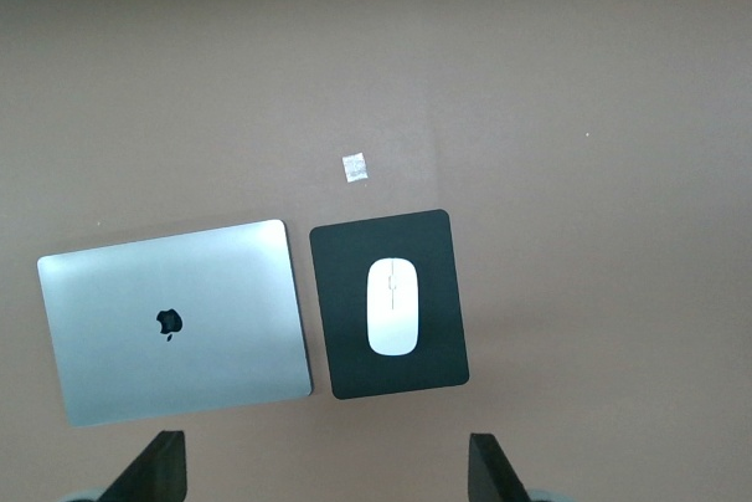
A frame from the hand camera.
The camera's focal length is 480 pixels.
the white mouse at (392, 287) separation from fingertips:
386 mm
